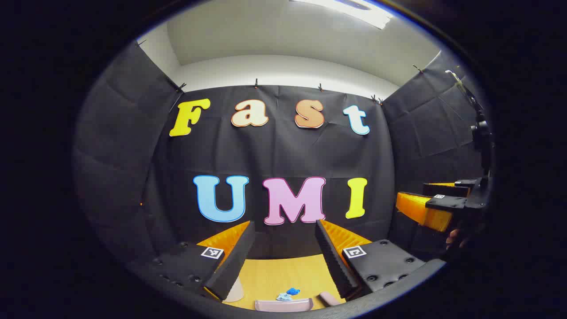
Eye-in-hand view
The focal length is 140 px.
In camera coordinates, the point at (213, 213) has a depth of 73 centimetres.
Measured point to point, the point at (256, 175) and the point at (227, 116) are 53 centimetres apart.
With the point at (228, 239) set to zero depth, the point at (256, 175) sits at 74 centimetres.
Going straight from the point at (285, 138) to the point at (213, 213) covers 70 centimetres.
